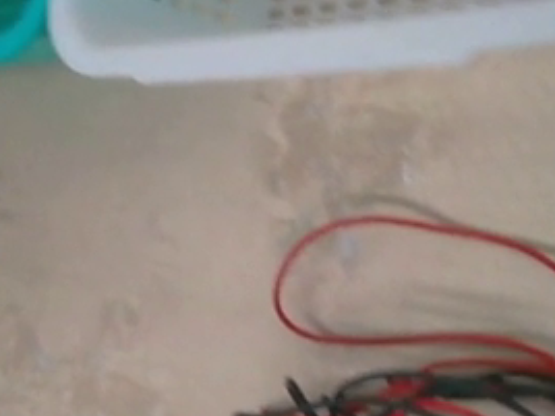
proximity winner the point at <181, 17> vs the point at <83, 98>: The point at <181, 17>.
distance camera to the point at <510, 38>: 24.4 cm.
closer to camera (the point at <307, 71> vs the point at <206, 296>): The point at <307, 71>.
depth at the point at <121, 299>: 46.1 cm.
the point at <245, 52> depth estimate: 29.9 cm.
